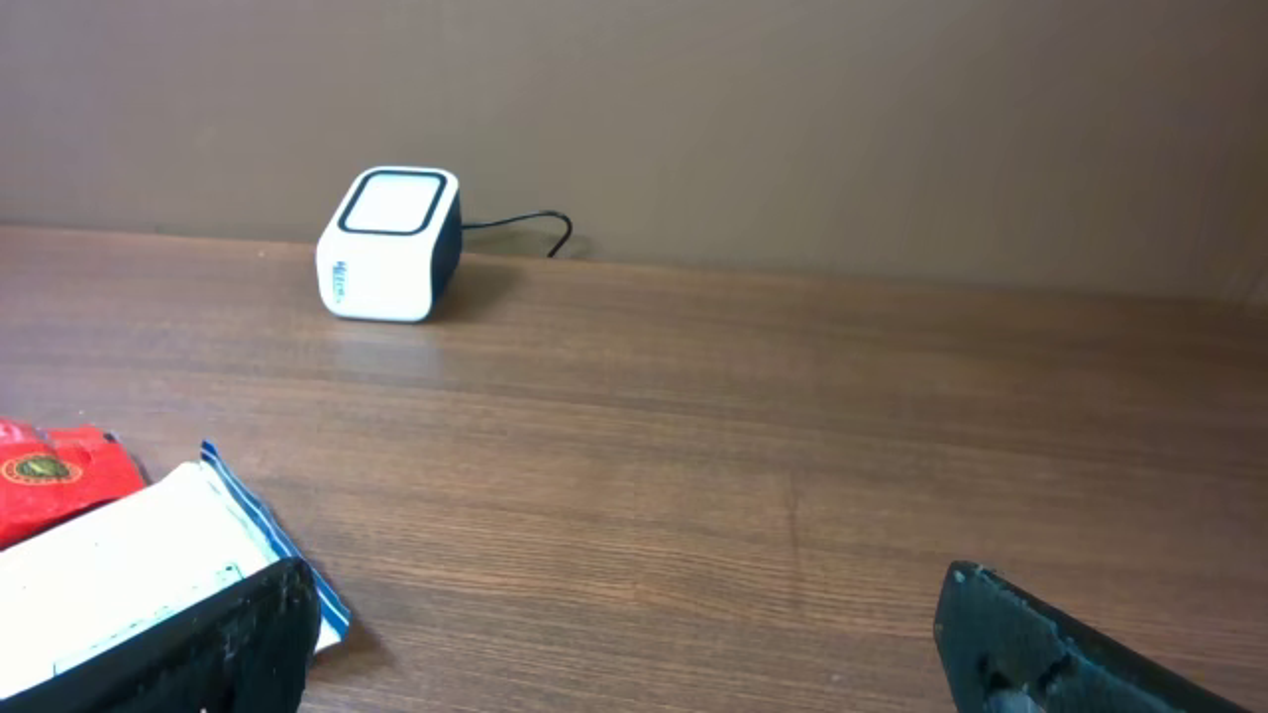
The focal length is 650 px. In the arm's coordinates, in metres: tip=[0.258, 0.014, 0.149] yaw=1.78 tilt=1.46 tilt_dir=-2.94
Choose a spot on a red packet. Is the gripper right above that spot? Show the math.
Red packet: at (68, 472)
Where the gripper would land: below the image
Offset right in the image ≈ -0.264 m
Offset up in the image ≈ 0.166 m
Image right, in the arm's axes = (cos(yaw), sin(yaw)) = (cos(1.78), sin(1.78)) = (-0.208, 0.978)
Image up, in the arm's axes = (-sin(yaw), cos(yaw)) = (-0.978, -0.208)
Move = offset right * image right + offset up * image up = -0.264 * (-0.208, 0.978) + 0.166 * (-0.978, -0.208) = (-0.107, -0.293) m
Goal = tip + move = (0.258, 0.014) + (-0.107, -0.293) = (0.151, -0.279) m
Length of the move = sqrt((-0.107)^2 + (-0.293)^2) = 0.312 m
Lined up (within 0.02 m)? 0.312 >= 0.02, so no
